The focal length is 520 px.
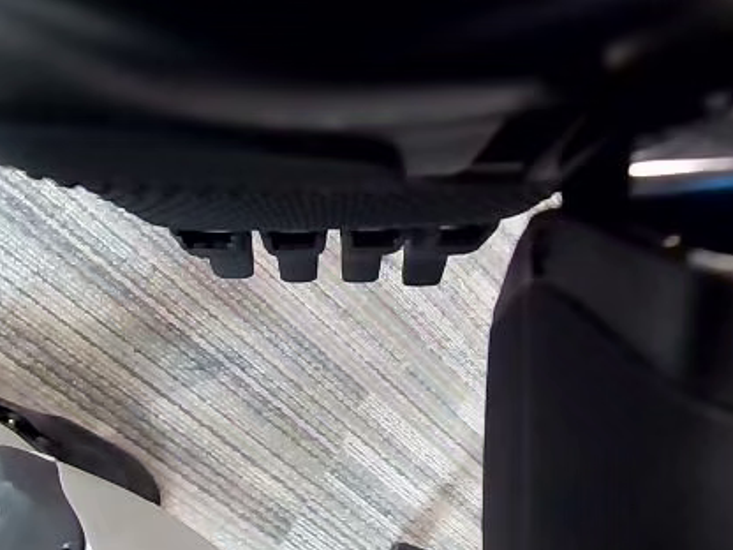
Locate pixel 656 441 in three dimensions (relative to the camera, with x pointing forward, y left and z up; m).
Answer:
(0.046, -0.025, -0.015)

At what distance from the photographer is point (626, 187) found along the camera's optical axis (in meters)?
0.058

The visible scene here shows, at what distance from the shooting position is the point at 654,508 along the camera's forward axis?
0.046 m

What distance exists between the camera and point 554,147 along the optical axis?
0.058 meters

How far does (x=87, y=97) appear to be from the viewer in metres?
0.050

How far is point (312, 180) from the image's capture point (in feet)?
0.208

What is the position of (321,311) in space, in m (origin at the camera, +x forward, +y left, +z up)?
(0.441, 0.038, -0.031)

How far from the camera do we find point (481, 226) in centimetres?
9.6

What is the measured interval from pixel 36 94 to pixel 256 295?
1.220 ft

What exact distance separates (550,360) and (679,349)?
0.043 feet

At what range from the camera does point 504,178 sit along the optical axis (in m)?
0.063

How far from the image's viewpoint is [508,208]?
0.069 meters

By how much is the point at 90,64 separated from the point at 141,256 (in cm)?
36.0

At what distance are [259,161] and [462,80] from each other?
0.89 inches

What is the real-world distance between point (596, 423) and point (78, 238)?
385 mm

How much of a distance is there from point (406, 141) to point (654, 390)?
0.034 meters

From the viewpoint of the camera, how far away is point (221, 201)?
0.228ft

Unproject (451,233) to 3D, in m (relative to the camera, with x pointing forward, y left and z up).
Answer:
(0.104, -0.016, 0.008)
